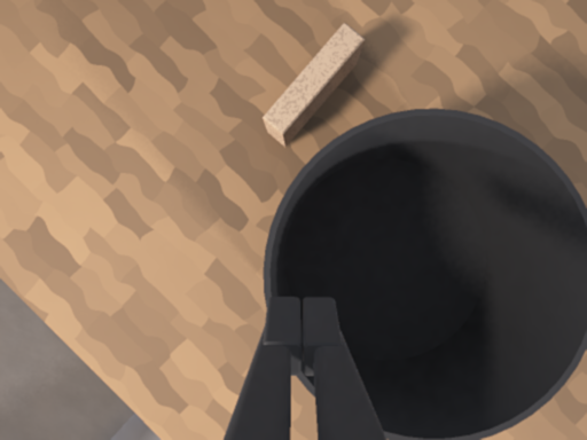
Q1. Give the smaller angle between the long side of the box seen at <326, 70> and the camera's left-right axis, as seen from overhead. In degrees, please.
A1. 49 degrees

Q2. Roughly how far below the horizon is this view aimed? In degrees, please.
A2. 88 degrees

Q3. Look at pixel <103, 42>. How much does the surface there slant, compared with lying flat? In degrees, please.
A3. 0 degrees

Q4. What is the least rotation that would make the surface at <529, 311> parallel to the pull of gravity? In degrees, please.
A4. 1 degree

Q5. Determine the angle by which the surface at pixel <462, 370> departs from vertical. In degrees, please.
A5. 1 degree

